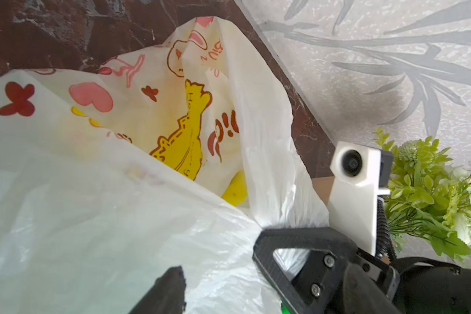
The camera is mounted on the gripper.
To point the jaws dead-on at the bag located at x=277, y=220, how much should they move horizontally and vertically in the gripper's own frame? Right: 1.0 cm, then down: 3.2 cm
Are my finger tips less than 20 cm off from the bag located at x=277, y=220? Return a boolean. True
